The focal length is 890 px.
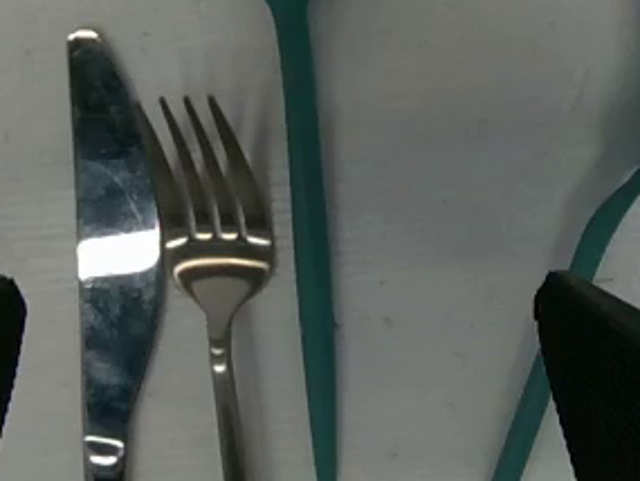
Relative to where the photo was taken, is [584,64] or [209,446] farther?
[209,446]

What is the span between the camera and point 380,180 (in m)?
0.206

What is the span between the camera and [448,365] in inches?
8.66

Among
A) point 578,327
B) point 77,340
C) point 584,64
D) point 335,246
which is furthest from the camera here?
point 77,340

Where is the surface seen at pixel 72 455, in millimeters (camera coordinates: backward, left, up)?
(-248, 69, -59)

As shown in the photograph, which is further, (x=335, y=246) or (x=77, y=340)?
(x=77, y=340)

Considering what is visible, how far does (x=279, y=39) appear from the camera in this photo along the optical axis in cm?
19.0

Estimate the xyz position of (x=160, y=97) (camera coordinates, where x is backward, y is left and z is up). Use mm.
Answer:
(-207, 38, 34)

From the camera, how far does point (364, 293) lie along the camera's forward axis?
0.217 metres

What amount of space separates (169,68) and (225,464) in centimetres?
10.5

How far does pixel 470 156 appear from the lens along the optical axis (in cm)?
20.1

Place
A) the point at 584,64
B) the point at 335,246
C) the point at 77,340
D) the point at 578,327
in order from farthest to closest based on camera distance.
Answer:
the point at 77,340, the point at 335,246, the point at 584,64, the point at 578,327

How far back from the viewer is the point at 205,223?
21.3 cm

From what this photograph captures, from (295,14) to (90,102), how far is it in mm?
57

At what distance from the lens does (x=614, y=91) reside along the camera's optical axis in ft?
0.625

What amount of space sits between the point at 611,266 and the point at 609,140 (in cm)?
3.0

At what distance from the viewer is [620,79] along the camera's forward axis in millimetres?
190

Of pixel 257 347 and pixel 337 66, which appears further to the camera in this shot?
pixel 257 347

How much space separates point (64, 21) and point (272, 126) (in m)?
0.056

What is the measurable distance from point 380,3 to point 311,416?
0.346ft

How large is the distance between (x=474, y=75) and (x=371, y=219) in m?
0.041

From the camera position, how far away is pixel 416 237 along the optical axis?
20.9cm

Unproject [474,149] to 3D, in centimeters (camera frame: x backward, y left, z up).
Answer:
(-20.0, -3.5, 2.1)
